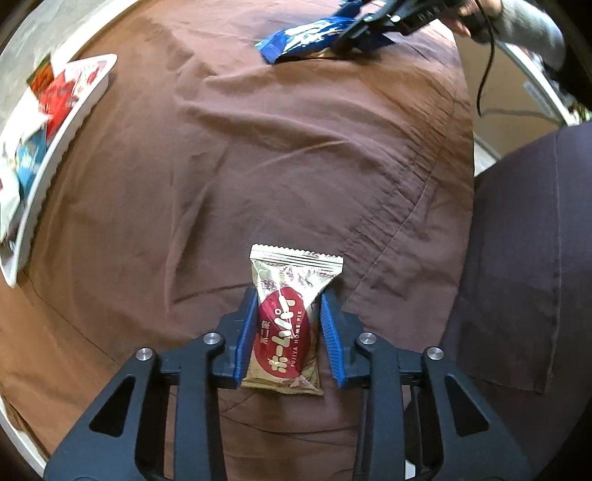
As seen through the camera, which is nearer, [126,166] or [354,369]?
[354,369]

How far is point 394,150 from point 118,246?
0.670ft

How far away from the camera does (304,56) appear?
0.490ft

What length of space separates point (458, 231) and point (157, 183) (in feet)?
0.706

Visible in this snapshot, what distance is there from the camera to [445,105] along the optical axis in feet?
0.516

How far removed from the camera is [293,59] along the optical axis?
0.494 feet

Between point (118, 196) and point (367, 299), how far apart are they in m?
0.181

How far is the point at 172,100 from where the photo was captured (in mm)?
143

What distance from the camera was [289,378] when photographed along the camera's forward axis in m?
0.104

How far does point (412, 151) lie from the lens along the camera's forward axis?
0.470ft

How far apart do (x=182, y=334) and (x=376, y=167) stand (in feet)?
0.533

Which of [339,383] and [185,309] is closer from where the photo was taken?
[339,383]

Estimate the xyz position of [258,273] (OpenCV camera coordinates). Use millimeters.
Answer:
(-16, 19, 116)

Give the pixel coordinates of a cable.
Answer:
(492, 53)

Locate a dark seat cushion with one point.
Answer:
(525, 259)

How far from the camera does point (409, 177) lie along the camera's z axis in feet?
0.455

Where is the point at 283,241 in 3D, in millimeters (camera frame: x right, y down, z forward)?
(-4, 2, 131)

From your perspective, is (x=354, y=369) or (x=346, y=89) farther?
(x=346, y=89)

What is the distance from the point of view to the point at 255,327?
0.104 m
